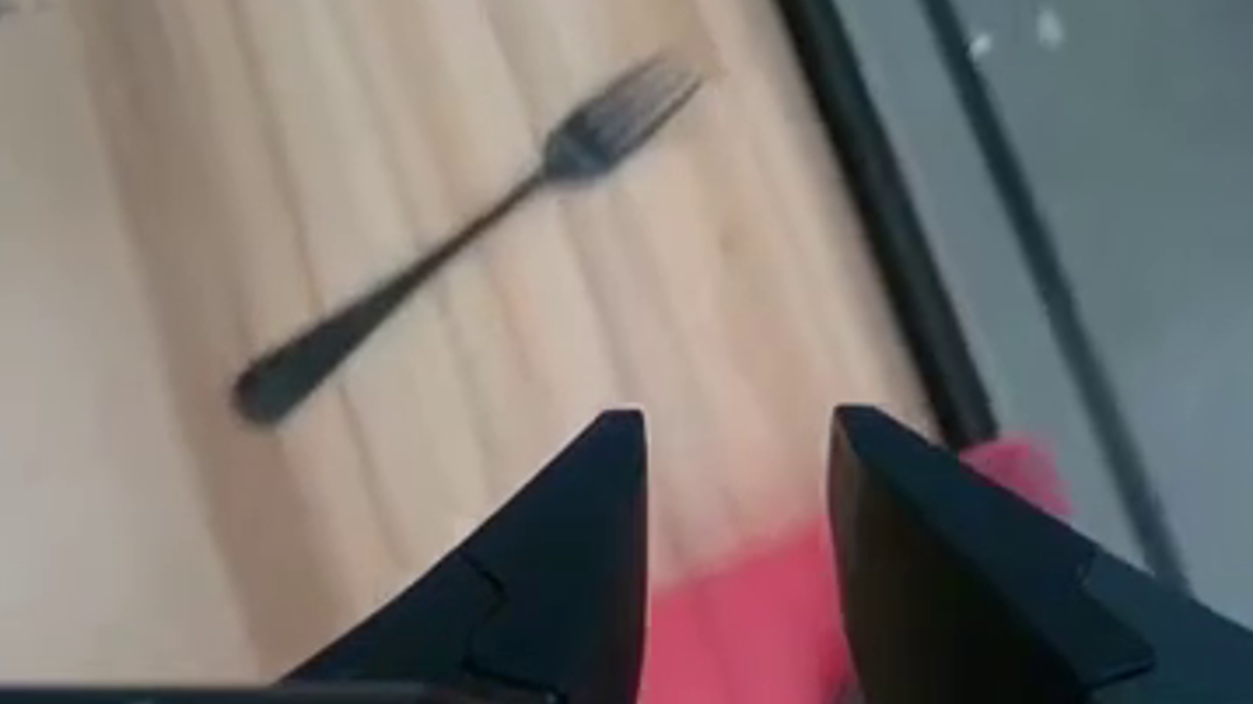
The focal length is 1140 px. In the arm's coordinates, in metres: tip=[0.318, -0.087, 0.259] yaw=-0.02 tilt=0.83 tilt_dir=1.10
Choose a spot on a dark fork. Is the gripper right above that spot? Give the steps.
Dark fork: at (624, 113)
Where the gripper would land: (291, 613)
Offset right in the picture ≈ 0.104 m
Offset up in the picture ≈ 0.188 m
Picture right, in the arm's axes = (cos(yaw), sin(yaw)) = (cos(-0.02), sin(-0.02)) = (1.000, -0.020)
Picture up, in the arm's axes = (-sin(yaw), cos(yaw)) = (0.020, 1.000)
Move = offset right · picture right + offset up · picture up = 0.104 · (1.000, -0.020) + 0.188 · (0.020, 1.000) = (0.108, 0.186) m
Goal = tip + move = (0.318, -0.087) + (0.108, 0.186) = (0.426, 0.099) m
Length of the move = √(0.108² + 0.186²) = 0.215 m
Lined up (within 0.02 m)? 0.215 ≥ 0.02, so no
